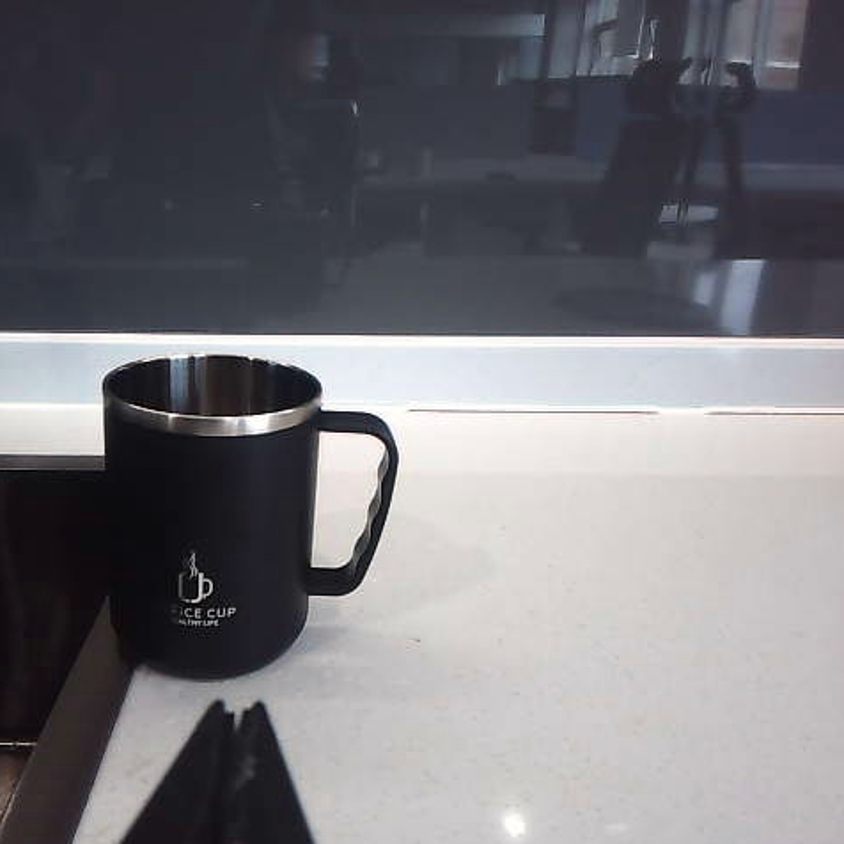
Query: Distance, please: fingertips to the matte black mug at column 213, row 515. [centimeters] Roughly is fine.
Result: 19
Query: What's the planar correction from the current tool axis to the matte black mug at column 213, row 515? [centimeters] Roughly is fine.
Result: 3 left; 9 down
